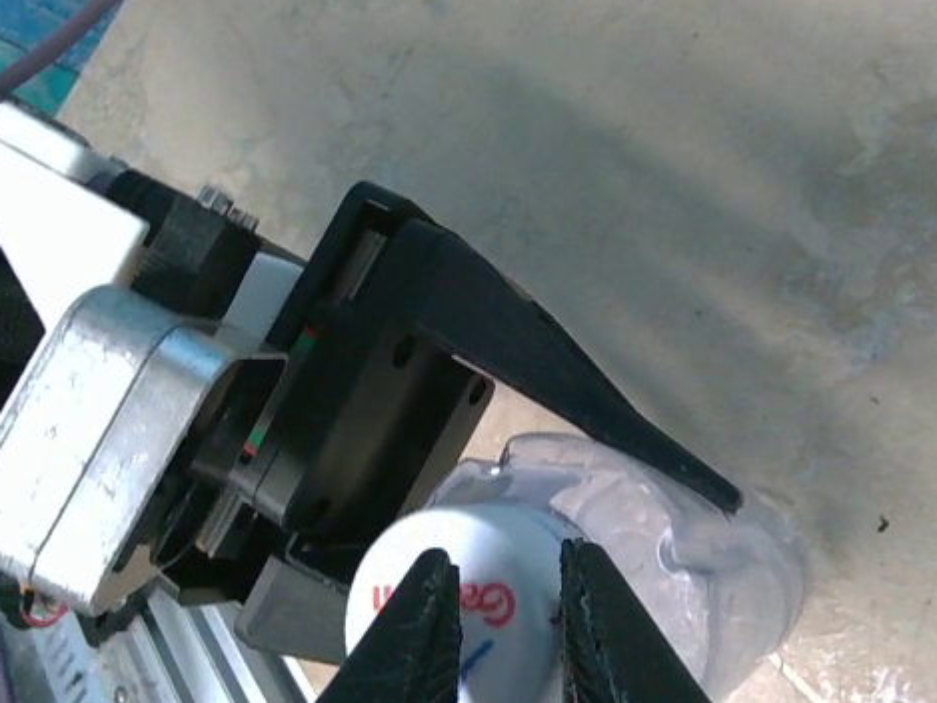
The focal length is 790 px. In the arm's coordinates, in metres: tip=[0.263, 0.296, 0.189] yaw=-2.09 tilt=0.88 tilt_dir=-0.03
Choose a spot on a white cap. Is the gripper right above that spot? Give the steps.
White cap: at (502, 546)
Where the gripper would land: (511, 589)
Error right in the image ≈ 0.001 m
Error up in the image ≈ 0.005 m
Image right, in the arm's axes = (cos(yaw), sin(yaw)) = (cos(-2.09), sin(-2.09)) = (-0.496, -0.868)
Image up, in the arm's axes = (-sin(yaw), cos(yaw)) = (0.868, -0.496)
Move = error right × image right + error up × image up = 0.001 × (-0.496, -0.868) + 0.005 × (0.868, -0.496) = (0.004, -0.003) m
New position = tip + move = (0.263, 0.296) + (0.004, -0.003) = (0.267, 0.293) m
Distance to move = √(0.004² + (-0.003)²) = 0.005 m
Lined up (within 0.02 m)? 0.005 < 0.02, so yes
